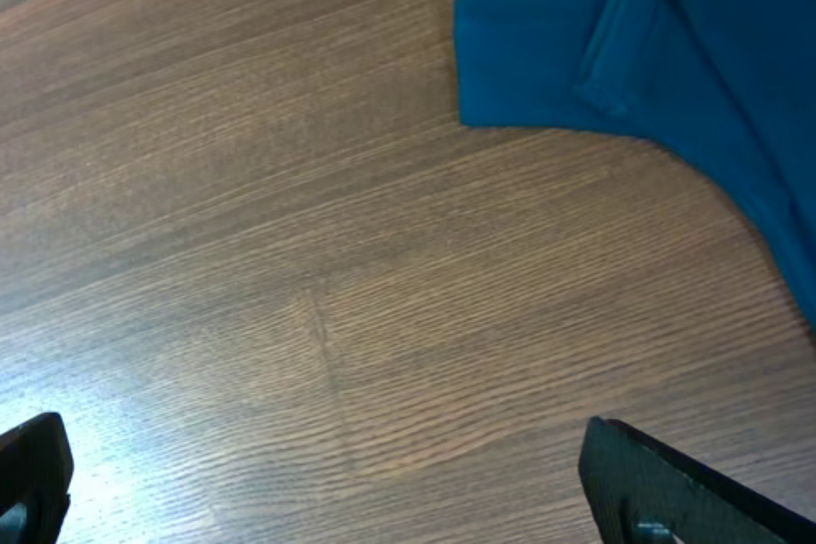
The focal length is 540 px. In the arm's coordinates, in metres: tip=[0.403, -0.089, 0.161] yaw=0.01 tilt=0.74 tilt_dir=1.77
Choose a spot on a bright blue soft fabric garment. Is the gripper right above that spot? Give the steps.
Bright blue soft fabric garment: pixel (688, 50)
Where the gripper would land: (398, 423)
Error right in the image: about 0.154 m
Error up in the image: about 0.182 m
Image right, in the arm's axes = (cos(yaw), sin(yaw)) = (cos(0.01), sin(0.01)) = (1.000, 0.010)
Image up, in the arm's axes = (-sin(yaw), cos(yaw)) = (-0.010, 1.000)
Move = error right * image right + error up * image up = 0.154 * (1.000, 0.010) + 0.182 * (-0.010, 1.000) = (0.152, 0.184) m
New position = tip + move = (0.403, -0.089) + (0.152, 0.184) = (0.555, 0.095) m
Distance to move = sqrt(0.152^2 + 0.184^2) = 0.239 m
Lined up (within 0.02 m)? 0.239 >= 0.02, so no
